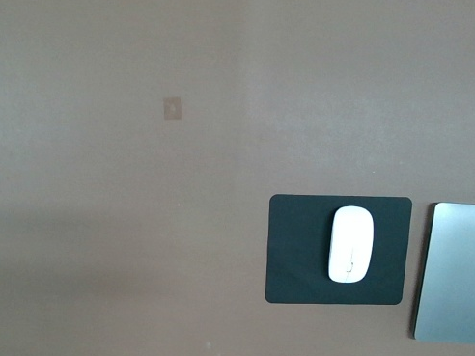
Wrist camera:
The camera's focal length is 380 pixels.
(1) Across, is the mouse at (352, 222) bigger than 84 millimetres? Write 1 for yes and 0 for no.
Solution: 0
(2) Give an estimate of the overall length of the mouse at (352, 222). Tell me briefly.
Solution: I'd guess 112 millimetres.
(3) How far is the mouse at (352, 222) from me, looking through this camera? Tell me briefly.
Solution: Maybe 538 millimetres.
